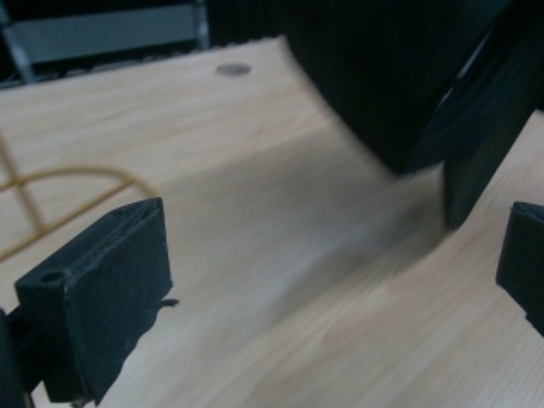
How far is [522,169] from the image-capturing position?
34.7 cm

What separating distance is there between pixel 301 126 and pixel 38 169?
0.836 ft

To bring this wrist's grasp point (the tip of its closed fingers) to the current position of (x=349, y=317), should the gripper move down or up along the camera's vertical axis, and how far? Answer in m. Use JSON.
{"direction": "down", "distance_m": 0.062}

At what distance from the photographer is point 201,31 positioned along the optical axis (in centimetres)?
178.4

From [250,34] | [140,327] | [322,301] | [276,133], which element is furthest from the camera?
[250,34]

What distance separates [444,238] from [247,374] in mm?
176

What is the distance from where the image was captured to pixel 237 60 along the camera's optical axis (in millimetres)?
563

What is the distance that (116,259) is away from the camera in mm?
71

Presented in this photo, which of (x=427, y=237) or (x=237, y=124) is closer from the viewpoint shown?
(x=427, y=237)

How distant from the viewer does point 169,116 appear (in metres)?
0.422

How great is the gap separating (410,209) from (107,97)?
1.228 feet

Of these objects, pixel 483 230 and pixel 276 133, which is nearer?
pixel 483 230

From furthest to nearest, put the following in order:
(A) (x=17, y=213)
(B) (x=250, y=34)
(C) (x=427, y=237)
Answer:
(B) (x=250, y=34) > (A) (x=17, y=213) > (C) (x=427, y=237)

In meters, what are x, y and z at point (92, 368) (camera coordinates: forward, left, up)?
(0.064, 0.030, -0.028)

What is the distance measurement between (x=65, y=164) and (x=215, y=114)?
0.159 m

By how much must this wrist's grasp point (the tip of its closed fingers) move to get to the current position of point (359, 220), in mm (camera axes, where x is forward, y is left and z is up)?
(178, -52, -5)

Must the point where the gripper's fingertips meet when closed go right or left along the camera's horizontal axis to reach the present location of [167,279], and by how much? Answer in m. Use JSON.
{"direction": "left", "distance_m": 0.043}

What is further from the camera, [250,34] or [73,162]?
[250,34]

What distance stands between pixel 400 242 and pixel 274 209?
10.1cm

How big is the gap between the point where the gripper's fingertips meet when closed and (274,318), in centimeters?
12.7

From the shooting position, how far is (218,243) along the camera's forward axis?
0.888 feet

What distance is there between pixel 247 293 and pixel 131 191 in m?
0.144

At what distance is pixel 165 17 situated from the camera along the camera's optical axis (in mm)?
1691

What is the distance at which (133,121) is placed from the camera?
0.412 m

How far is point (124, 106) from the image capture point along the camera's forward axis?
44.0 cm

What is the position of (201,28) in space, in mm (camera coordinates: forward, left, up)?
(1772, 331, 834)

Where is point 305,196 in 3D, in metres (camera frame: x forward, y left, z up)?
(0.313, -0.029, 0.006)
